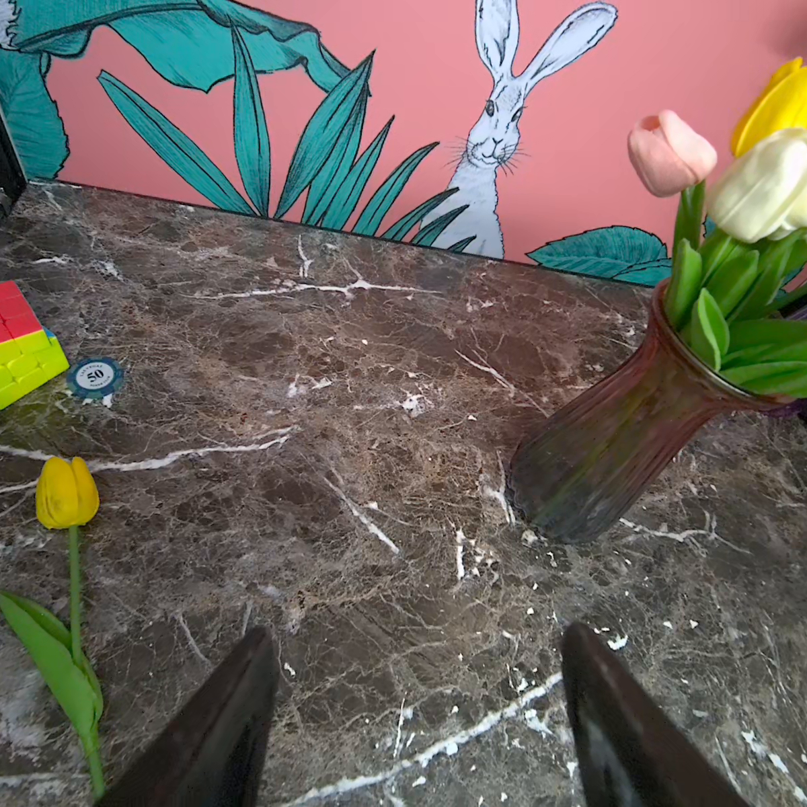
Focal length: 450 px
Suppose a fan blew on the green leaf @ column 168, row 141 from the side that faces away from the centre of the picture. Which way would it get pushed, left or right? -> right
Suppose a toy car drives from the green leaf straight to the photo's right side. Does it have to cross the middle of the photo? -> yes
